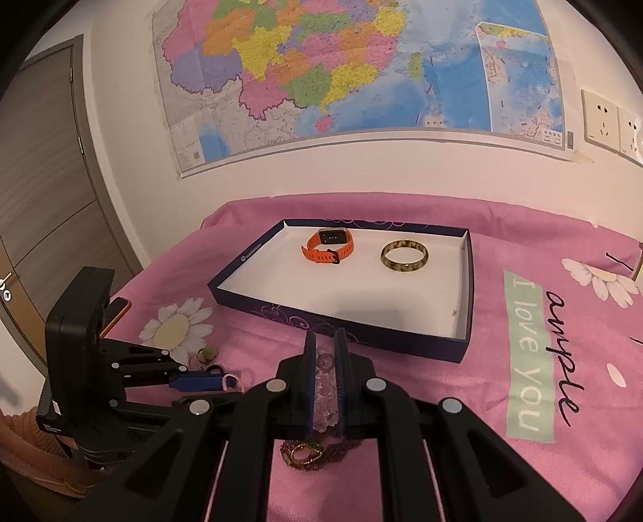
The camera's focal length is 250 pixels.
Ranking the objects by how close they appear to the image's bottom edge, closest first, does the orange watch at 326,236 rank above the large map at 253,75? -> Yes
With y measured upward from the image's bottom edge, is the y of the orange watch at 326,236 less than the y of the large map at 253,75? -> Yes
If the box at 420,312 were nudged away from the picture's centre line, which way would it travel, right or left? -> Right
